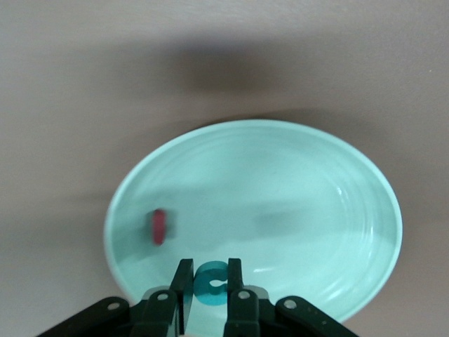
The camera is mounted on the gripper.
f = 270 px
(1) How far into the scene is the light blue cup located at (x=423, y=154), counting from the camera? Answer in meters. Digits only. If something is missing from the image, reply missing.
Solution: missing
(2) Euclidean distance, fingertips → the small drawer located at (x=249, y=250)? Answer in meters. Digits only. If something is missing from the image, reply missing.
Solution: missing
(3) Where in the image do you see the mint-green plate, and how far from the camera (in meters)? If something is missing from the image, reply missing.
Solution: (x=337, y=176), 0.177 m
